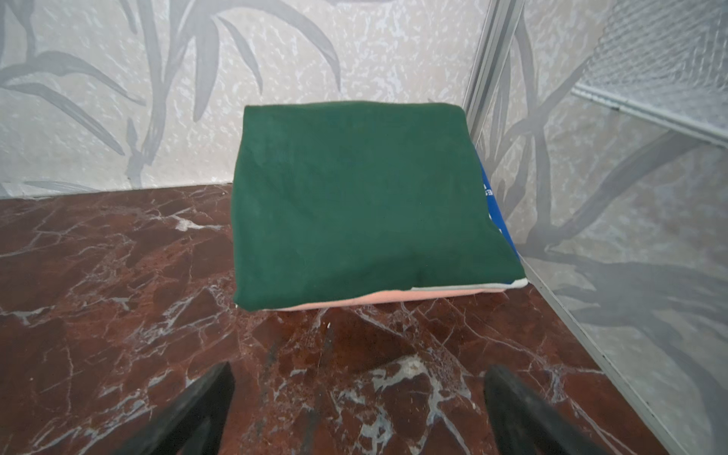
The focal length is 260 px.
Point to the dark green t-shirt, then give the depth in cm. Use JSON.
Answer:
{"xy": [355, 205], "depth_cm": 24.1}

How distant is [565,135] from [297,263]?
359mm

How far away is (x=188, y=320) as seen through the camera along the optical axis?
0.862ft

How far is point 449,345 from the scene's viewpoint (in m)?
0.252

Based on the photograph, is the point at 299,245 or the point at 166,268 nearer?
the point at 299,245

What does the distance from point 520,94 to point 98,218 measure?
0.645m

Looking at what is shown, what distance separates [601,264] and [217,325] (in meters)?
0.427

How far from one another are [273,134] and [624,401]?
389 mm

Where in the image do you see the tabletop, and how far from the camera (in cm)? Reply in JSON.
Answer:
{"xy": [118, 294], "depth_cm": 28.2}

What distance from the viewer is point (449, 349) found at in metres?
0.249

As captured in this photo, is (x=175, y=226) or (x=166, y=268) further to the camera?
(x=175, y=226)

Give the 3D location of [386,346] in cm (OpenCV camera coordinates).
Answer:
(3.0, 10.7, 25.0)

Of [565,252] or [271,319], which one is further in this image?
[565,252]

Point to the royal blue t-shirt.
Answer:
(490,201)

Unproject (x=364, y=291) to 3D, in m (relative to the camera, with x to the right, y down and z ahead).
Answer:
(0.009, 0.050, 0.221)

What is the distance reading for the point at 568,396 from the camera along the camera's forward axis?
0.725 feet

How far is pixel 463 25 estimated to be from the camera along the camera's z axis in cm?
40.2

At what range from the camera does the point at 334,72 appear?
414 millimetres

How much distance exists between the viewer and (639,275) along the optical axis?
0.259m

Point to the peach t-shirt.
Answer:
(355, 302)

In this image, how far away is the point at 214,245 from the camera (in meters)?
0.339
